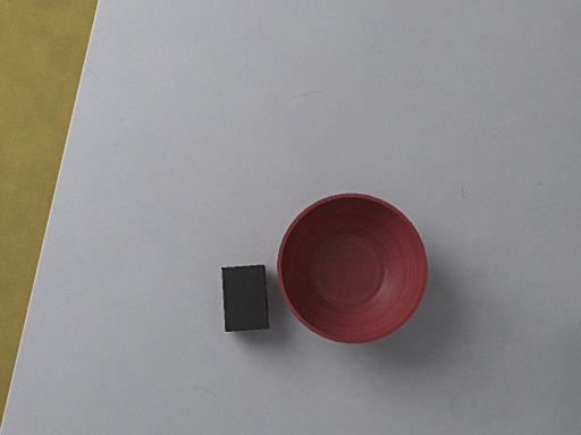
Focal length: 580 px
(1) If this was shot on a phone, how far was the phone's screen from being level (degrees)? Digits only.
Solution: 9
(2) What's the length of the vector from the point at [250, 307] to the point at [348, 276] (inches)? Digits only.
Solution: 3.3
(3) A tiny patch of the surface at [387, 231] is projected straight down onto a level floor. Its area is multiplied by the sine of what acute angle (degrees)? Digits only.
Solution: 37
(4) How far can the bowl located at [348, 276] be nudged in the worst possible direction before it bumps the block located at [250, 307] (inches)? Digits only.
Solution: 0.6
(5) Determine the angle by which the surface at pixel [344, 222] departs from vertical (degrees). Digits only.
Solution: 45
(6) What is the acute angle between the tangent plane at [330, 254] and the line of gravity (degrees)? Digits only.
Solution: 89
